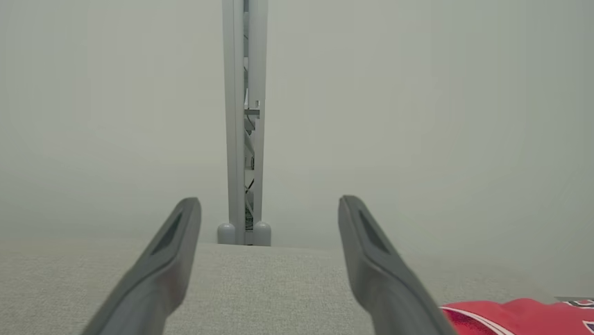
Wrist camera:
Prompt: If you measured straight from the point at <173, 176> to the post located at <234, 74> with a ruler, what would you get (inches)?
Response: 9.4 inches

Prompt: Checking: how far is the post located at <234, 74> from my camera right now (inches)?
Response: 24.6 inches

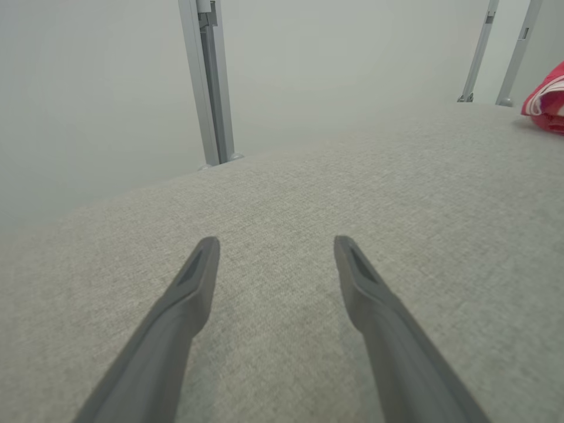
Prompt: If you measured straight from the point at <324, 353> to the point at <450, 210> with a ruler, what would you get (inches)?
Response: 5.2 inches

Prompt: Checking: how far is the point at <324, 353> from my camera right now (inches)?
Response: 4.0 inches

